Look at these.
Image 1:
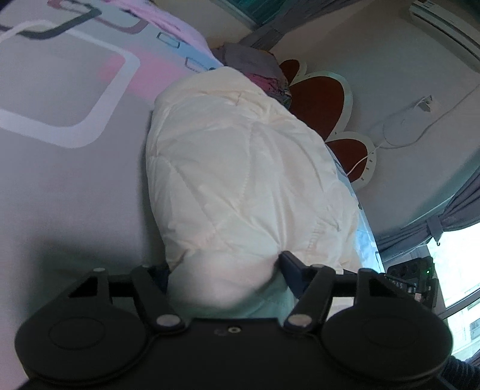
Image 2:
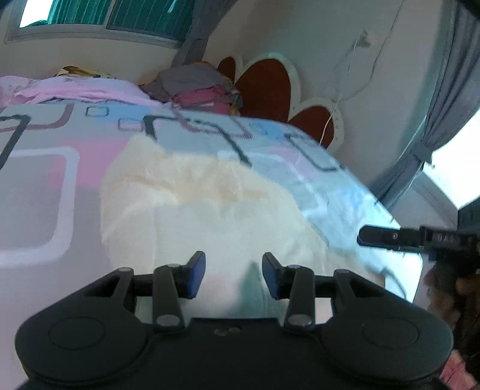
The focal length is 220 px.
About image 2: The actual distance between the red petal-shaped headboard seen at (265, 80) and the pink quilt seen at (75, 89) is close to 1.301 m.
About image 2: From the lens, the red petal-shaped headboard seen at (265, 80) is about 1.461 m away.
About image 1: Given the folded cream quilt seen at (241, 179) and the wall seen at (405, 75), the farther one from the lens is the wall.
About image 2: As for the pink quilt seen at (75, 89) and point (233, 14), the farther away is point (233, 14).
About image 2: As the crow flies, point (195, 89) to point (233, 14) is 1.008 m.
